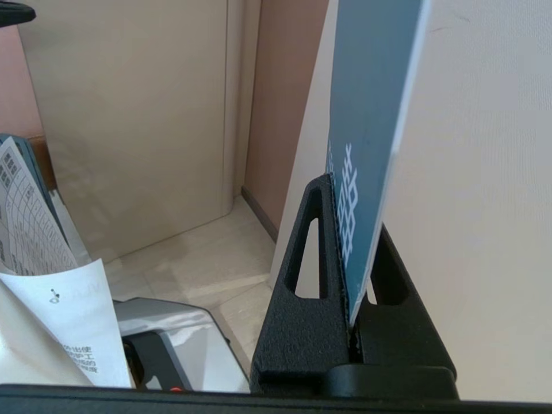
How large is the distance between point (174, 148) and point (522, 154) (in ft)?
2.362

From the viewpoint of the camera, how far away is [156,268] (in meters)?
0.995

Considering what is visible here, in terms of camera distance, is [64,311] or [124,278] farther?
[124,278]

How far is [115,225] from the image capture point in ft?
3.044

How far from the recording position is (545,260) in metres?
0.344

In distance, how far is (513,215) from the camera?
354 millimetres

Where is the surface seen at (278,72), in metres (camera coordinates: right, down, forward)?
(0.006, -0.287, 0.796)

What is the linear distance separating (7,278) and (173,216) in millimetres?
850

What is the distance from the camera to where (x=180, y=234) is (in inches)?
41.82

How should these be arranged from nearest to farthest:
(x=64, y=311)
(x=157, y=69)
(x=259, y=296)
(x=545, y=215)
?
1. (x=64, y=311)
2. (x=545, y=215)
3. (x=157, y=69)
4. (x=259, y=296)

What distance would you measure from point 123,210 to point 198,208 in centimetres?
19.5

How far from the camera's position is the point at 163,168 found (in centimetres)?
89.1

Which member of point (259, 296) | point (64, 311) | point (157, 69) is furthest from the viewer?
point (259, 296)

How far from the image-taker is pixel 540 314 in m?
0.372

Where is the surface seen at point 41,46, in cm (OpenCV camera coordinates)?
(-36.8, -25.3, 60.5)

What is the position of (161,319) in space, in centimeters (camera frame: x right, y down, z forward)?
(-20.0, 19.8, 66.2)

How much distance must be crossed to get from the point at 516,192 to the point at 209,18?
620 mm

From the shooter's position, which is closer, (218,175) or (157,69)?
(157,69)

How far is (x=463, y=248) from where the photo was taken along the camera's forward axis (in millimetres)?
424

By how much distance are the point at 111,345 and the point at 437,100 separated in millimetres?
360

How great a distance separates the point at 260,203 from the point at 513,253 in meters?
0.813

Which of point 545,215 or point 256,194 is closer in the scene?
point 545,215

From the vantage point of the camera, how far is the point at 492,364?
1.506 feet
